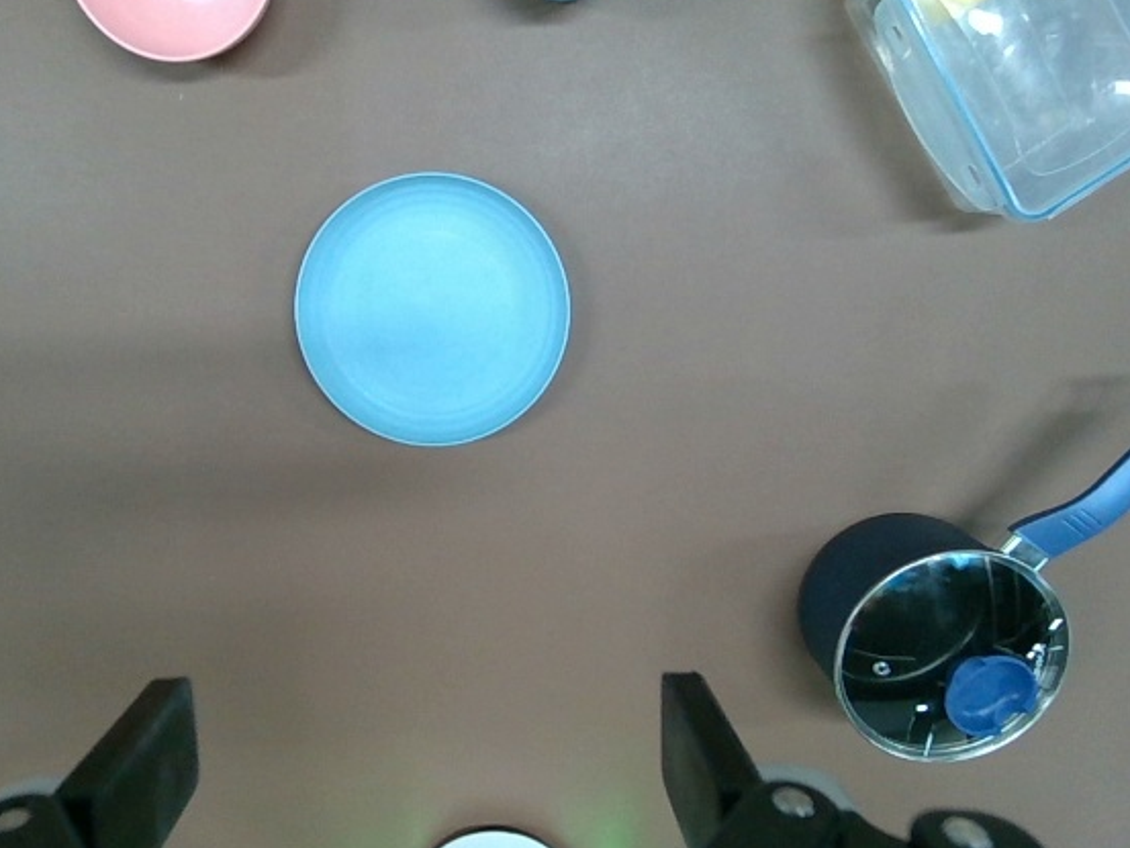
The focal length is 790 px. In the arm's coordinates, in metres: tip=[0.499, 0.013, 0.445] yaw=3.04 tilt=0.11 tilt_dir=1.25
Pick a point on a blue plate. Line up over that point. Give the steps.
Blue plate: pixel (430, 283)
Going straight down, the gripper lands at: (475, 349)
Offset right in the image ~ -0.033 m
Offset up in the image ~ 0.050 m
Image right, in the arm's axes = (cos(yaw), sin(yaw)) = (cos(3.04), sin(3.04)) = (-0.995, 0.101)
Image up, in the arm's axes = (-sin(yaw), cos(yaw)) = (-0.101, -0.995)
Move = offset right * image right + offset up * image up = -0.033 * (-0.995, 0.101) + 0.050 * (-0.101, -0.995) = (0.028, -0.053) m
New position = tip + move = (0.499, 0.013) + (0.028, -0.053) = (0.527, -0.040) m
Distance to move = sqrt(0.028**2 + (-0.053)**2) = 0.060 m
Lined up already (within 0.02 m)? 0.060 >= 0.02, so no
